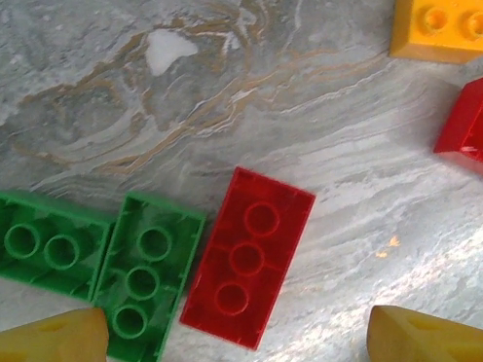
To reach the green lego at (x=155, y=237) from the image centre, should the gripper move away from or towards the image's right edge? Away from.
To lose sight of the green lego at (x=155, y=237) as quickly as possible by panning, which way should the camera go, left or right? Right.
